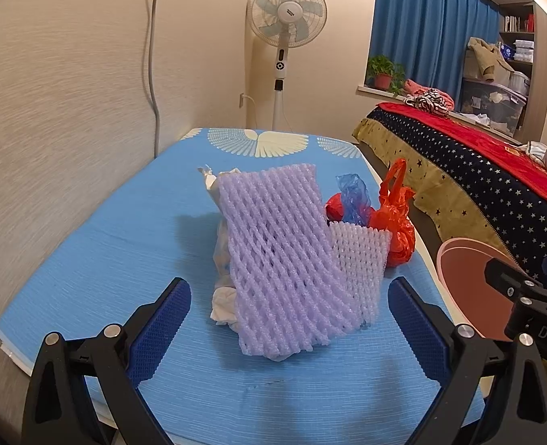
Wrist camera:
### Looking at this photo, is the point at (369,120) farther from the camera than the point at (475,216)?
Yes

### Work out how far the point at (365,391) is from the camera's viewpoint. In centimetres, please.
14

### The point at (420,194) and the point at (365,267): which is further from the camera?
point at (420,194)

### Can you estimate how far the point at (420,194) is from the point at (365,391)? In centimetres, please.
64

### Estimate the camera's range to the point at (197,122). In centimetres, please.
71

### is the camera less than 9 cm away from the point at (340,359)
No

